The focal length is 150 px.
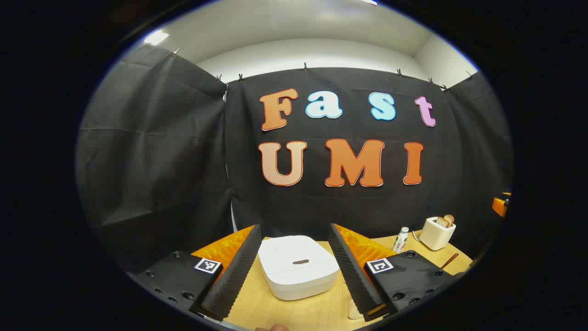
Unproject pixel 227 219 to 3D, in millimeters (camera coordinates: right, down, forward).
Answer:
(-488, 431, 920)

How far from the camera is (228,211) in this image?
0.95m

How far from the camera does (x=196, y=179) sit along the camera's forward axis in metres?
0.72

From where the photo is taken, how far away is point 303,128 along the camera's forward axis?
88.4cm

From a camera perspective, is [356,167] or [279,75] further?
[279,75]

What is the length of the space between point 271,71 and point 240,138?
2.218 ft

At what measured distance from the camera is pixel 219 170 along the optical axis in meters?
0.92

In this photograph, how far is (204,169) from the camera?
31.09 inches

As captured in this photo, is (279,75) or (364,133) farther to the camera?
(279,75)

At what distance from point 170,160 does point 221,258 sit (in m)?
0.76

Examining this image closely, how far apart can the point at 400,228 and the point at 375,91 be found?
3.459 feet

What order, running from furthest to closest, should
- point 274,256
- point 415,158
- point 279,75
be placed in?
point 279,75
point 415,158
point 274,256

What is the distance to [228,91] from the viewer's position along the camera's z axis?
0.98 meters

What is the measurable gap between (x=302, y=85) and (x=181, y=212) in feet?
3.88

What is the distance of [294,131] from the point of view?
89.8 cm

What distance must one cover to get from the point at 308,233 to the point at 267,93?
113.8 centimetres

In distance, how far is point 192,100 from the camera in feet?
2.22

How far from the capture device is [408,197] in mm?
704

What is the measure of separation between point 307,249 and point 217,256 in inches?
16.18

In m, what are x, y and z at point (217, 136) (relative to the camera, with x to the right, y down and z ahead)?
(-0.553, -0.246, 0.915)

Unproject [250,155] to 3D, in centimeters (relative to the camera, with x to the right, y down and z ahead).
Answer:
(-30.8, -8.8, 96.8)

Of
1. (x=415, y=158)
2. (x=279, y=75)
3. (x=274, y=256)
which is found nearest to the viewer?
(x=274, y=256)

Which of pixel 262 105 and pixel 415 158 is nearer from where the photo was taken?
pixel 415 158
